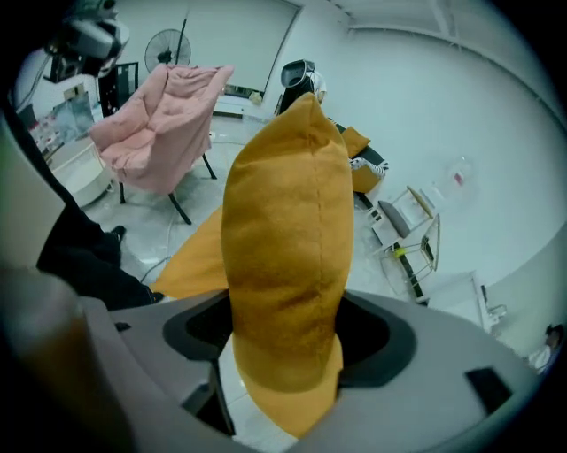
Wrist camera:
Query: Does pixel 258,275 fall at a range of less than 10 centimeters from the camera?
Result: yes
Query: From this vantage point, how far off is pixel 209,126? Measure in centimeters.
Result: 62.2 centimeters
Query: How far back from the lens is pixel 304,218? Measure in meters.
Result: 0.063 meters
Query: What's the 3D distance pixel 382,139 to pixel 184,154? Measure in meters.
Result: 2.177 meters
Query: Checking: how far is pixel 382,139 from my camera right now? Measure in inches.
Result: 54.6 inches
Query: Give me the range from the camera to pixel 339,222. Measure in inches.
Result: 2.6 inches
